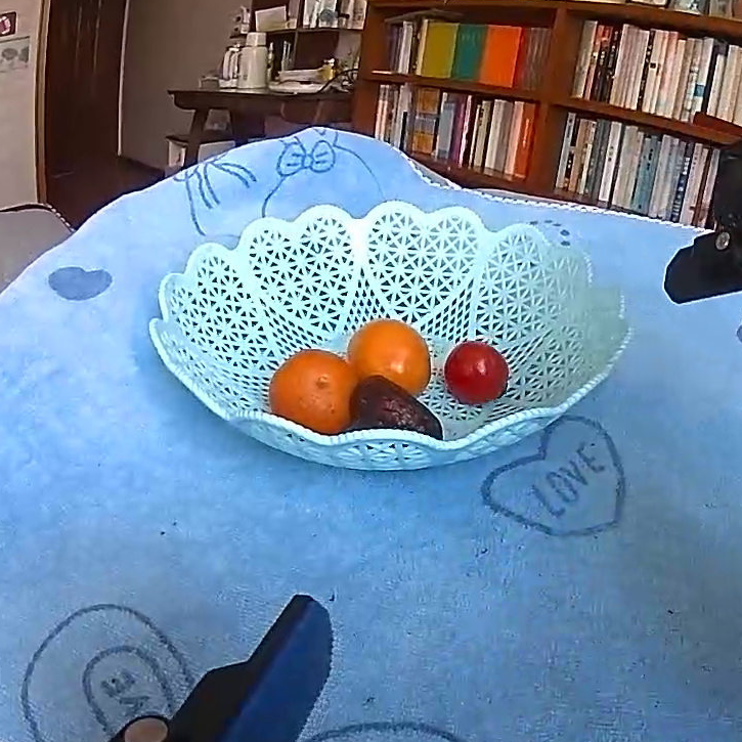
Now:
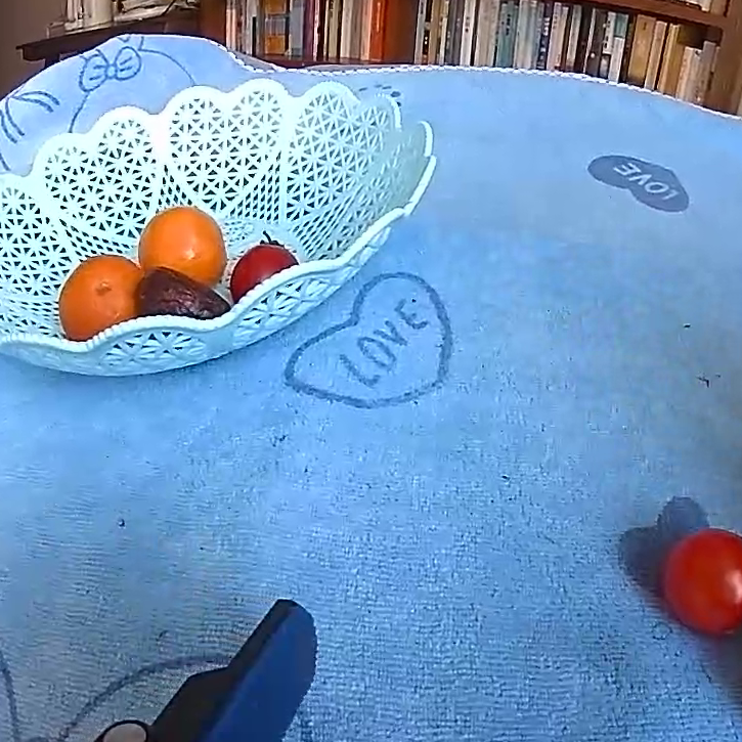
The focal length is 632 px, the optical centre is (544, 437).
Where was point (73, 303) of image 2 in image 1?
[287, 388]
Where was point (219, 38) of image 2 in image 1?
[372, 129]
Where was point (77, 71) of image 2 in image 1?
[276, 154]
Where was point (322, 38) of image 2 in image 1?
[470, 145]
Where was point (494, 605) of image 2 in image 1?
[657, 714]
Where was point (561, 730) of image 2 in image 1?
out of view
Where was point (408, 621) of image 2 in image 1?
[587, 719]
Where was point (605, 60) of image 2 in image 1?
hidden
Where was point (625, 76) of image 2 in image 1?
out of view
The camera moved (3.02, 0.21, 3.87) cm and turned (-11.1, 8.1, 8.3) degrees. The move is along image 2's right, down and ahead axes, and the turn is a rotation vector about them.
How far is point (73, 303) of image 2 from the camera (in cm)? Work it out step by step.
In image 1: (287, 388)
Lens distortion: too large to triangulate
Depth: about 17.8 cm
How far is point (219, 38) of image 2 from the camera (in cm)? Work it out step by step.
In image 1: (372, 129)
Lens distortion: too large to triangulate
Depth: about 153.1 cm
